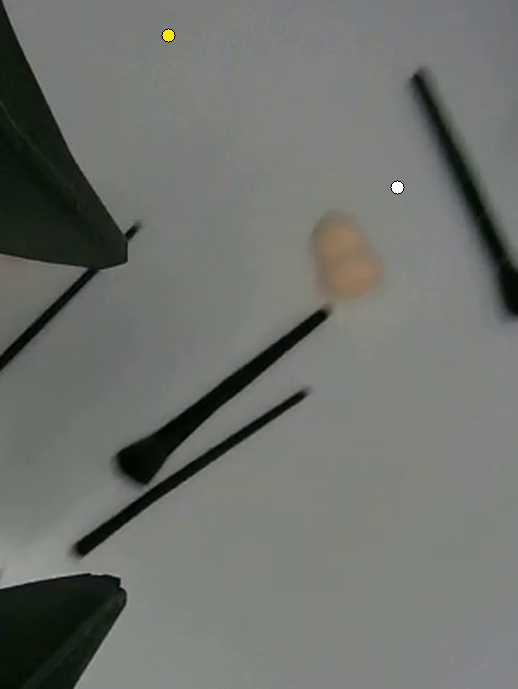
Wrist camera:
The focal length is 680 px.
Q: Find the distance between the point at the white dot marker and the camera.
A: Approx. 494 millimeters
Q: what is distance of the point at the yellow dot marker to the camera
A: Approx. 460 millimeters
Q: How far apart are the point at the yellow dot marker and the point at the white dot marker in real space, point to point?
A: Approx. 182 millimeters
